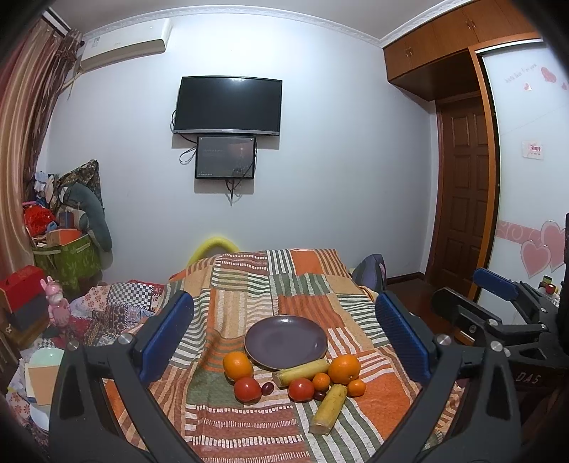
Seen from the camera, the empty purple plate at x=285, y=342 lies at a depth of 47.1 centimetres.
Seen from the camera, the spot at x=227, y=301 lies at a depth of 61.0 centimetres.
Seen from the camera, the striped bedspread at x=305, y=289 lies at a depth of 71.7 centimetres.
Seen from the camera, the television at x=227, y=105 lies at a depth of 125.3 centimetres.
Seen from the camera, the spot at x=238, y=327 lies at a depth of 52.7 centimetres.
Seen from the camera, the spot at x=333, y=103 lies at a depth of 150.3 centimetres.
